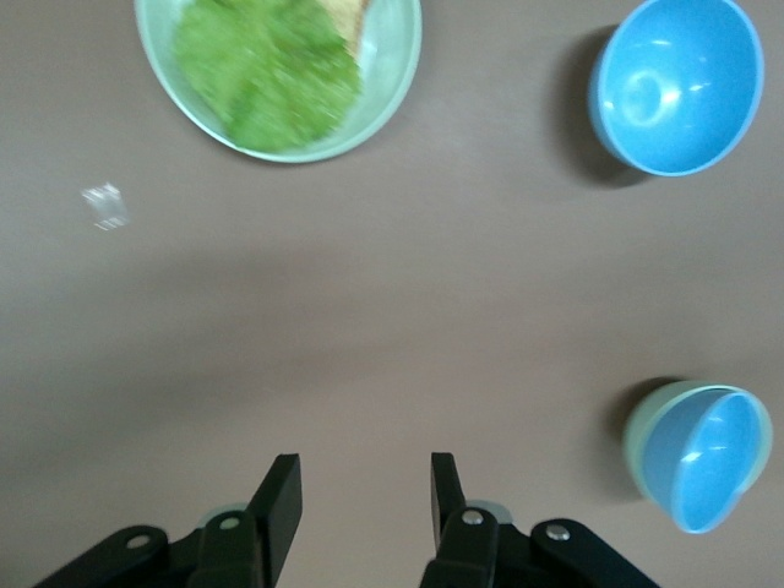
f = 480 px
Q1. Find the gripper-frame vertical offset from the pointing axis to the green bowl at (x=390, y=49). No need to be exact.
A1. up: 9 inches

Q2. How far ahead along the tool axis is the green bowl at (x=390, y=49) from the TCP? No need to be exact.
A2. 9 inches

